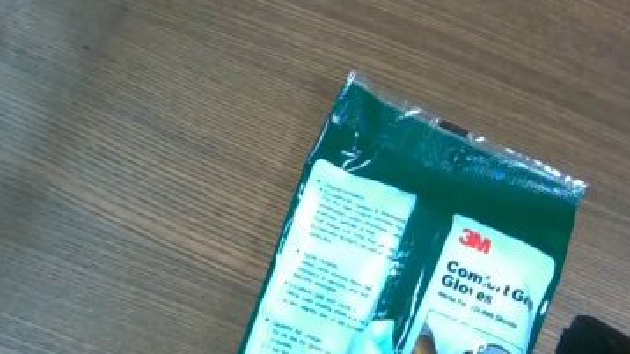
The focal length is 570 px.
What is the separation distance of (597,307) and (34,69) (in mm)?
305

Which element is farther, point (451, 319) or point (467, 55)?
point (467, 55)

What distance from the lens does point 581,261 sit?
0.305 metres

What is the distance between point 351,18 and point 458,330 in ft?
0.534

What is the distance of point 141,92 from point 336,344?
0.495 feet

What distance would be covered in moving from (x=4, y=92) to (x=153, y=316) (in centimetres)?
13.0

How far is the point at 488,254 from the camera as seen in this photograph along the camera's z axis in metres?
0.281

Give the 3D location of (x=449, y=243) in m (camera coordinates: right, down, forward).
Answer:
(0.063, 0.031, 0.278)

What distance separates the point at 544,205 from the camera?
0.297 metres

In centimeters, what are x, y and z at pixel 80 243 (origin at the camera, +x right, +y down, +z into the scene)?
(-11.1, 3.1, 26.1)

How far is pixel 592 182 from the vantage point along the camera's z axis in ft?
1.022

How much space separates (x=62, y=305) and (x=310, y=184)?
0.128 m

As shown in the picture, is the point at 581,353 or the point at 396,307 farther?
the point at 396,307

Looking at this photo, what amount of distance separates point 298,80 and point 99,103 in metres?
0.100

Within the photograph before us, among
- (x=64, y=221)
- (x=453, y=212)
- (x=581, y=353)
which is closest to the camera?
(x=581, y=353)

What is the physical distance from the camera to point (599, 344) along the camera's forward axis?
0.281ft

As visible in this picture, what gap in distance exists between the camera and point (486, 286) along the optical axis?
0.279 metres

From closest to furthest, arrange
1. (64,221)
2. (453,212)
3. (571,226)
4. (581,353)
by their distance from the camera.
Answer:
(581,353) → (64,221) → (453,212) → (571,226)

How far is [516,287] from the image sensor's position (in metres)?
0.282

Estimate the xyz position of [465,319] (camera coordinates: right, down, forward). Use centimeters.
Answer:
(6.9, 6.6, 27.5)

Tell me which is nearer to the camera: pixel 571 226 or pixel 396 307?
pixel 396 307

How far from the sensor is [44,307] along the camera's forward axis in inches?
10.04

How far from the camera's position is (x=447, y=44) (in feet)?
1.007
